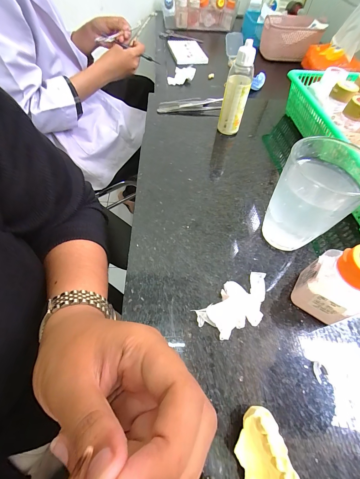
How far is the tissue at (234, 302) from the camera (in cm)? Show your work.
Edge pixels: (198, 324), (265, 292)
True size ≈ 6.6 cm
Apparent size = √((265 − 198)² + (324 − 292)²) = 74 px
Focal length ≈ 230 px
Distance from the camera = focal length × true size / apparent size = 230 × 6.6 / 74 = 20.5 cm
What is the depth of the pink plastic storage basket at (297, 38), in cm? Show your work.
Edge pixels: (262, 30), (325, 30)
True size ≈ 19.0 cm
Apparent size = 325 − 262 = 63 px
Distance from the camera = focal length × true size / apparent size = 230 × 19.0 / 63 = 69.4 cm
